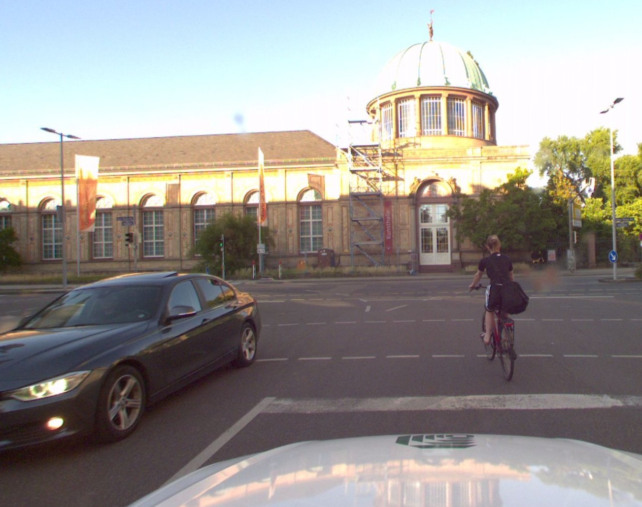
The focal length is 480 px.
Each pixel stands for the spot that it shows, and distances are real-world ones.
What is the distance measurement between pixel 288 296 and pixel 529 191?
74.5ft

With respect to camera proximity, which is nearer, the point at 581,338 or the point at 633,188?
the point at 581,338

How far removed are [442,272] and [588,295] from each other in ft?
75.9

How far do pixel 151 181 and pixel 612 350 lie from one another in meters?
46.1

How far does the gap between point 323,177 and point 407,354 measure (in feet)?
121

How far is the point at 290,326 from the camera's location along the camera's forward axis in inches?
460

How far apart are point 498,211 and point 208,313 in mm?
30643

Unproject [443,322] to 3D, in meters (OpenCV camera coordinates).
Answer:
(2.81, 1.55, 10.59)

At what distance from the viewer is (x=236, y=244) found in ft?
135

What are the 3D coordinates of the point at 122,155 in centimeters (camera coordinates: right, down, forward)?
(-1870, -957, 5278)

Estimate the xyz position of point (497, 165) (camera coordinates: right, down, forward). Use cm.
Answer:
(1502, -742, 3850)

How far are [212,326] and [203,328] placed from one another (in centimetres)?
27

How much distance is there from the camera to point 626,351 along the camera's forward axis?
6709 millimetres

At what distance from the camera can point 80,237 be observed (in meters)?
49.8

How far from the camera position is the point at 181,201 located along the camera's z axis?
47.0 metres

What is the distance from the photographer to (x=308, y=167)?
1707 inches

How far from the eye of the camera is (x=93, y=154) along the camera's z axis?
53497 mm

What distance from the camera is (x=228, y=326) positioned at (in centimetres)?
674

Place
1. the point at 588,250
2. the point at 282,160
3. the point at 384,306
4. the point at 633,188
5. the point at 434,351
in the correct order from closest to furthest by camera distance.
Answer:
the point at 434,351 → the point at 384,306 → the point at 588,250 → the point at 282,160 → the point at 633,188

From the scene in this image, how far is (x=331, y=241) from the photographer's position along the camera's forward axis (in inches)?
1690

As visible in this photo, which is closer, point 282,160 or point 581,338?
point 581,338

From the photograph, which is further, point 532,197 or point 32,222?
point 32,222

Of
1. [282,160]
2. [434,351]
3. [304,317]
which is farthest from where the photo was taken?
[282,160]
